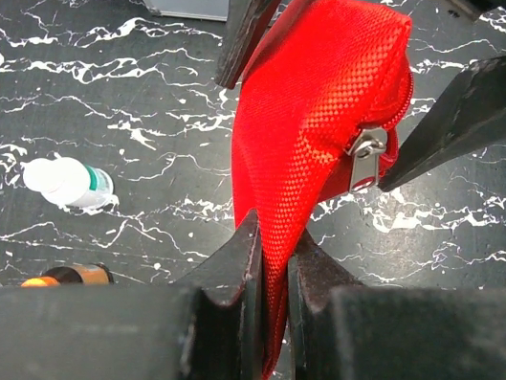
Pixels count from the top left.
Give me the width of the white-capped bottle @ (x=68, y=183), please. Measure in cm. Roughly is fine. 4
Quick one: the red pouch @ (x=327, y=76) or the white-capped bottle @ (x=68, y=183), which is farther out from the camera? white-capped bottle
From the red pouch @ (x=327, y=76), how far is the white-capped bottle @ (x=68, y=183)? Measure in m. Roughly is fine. 0.33
